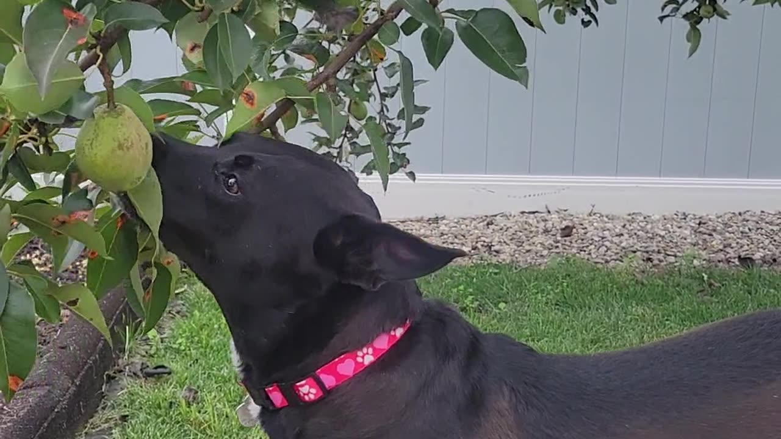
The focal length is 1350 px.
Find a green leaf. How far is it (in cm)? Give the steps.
Location: (60, 225)
Opposite edges: (19, 208), (105, 244)
Size in pixels = sqrt((105 - 19)^2 + (244 - 208)^2) = 93 px
Actual size ≈ 7.0 cm
Depth = focal length * actual size / size in pixels = 1350 * 7.0 / 93 = 101.6 cm
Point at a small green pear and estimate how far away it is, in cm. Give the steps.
Location: (114, 149)
Opposite edges: (105, 104), (121, 191)
Size in pixels = sqrt((121 - 105)^2 + (191 - 104)^2) = 88 px
Actual size ≈ 6.1 cm
Depth = focal length * actual size / size in pixels = 1350 * 6.1 / 88 = 93.6 cm
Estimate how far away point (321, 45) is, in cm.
124.8
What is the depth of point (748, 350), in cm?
128.9
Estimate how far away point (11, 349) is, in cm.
97.9
